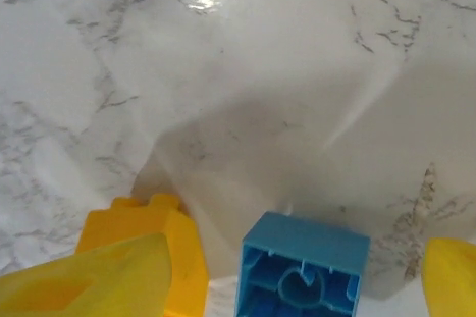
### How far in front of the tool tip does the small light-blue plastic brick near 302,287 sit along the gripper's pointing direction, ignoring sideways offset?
11 millimeters

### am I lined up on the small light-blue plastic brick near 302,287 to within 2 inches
yes

